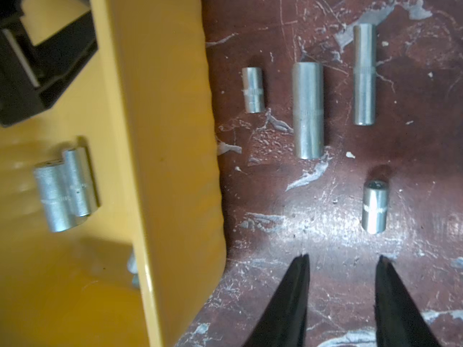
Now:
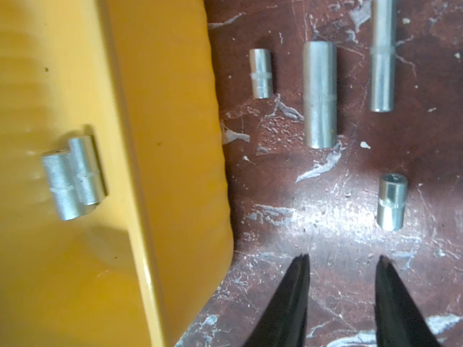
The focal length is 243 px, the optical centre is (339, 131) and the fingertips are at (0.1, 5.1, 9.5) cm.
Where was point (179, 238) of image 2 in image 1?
[176, 246]
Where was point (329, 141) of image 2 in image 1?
[317, 152]
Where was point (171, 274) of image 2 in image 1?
[168, 281]
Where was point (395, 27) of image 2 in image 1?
[376, 49]
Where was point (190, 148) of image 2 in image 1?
[186, 160]
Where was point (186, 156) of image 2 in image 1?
[182, 168]
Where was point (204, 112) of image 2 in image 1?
[200, 126]
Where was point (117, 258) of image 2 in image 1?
[106, 269]
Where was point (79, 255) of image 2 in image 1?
[67, 267]
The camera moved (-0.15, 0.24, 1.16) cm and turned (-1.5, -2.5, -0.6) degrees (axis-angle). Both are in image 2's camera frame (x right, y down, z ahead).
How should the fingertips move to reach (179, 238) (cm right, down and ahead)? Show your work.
Same point in image 1: (176, 246)
Lens distortion: small, but non-square pixels can throw off triangulation
Estimated depth ~ 11.5 cm
Right of the camera ~ -7.6 cm
Down from the camera ~ 4.8 cm
Offset = (right, down, depth) - fingertips = (-7.6, 4.8, 11.5) - (0.1, 5.1, 9.5) = (-7.7, -0.3, 2.0) cm
If I closed now, would that point be between the fingertips? no
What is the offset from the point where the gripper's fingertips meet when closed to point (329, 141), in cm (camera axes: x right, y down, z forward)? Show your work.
Same point in image 1: (317, 152)
Lens distortion: small
Without the rotation = (317, 152) rotated by (1.5, 2.5, 0.6) degrees = (328, 145)
Parallax in y = 145 - 141 = 4 px, too small to triangulate
Estimated depth ~ 12.2 cm
Right of the camera = (x - centre x) * depth / focal length = (329 - 339) * 12.2 / 243 = -0.5 cm
Down from the camera = (y - centre y) * depth / focal length = (141 - 131) * 12.2 / 243 = 0.5 cm
Offset = (right, down, depth) - fingertips = (-0.5, 0.5, 12.2) - (0.1, 5.1, 9.5) = (-0.6, -4.6, 2.7) cm
If I closed now, would that point be between the fingertips? no
